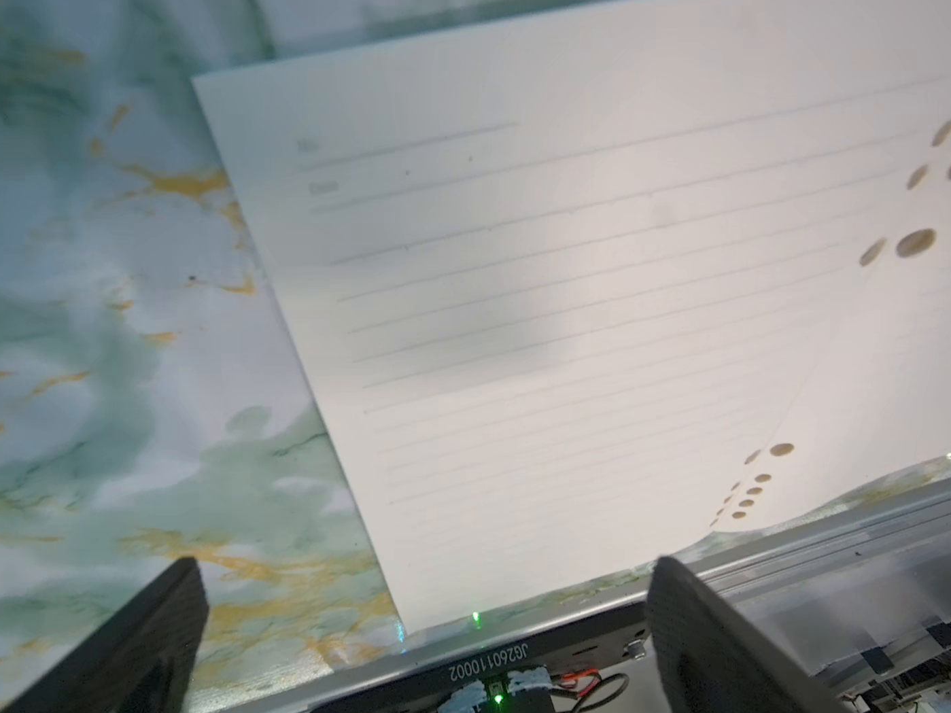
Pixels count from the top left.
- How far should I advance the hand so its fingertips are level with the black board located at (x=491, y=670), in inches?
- 3.2 inches
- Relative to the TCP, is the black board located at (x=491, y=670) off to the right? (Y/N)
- Y
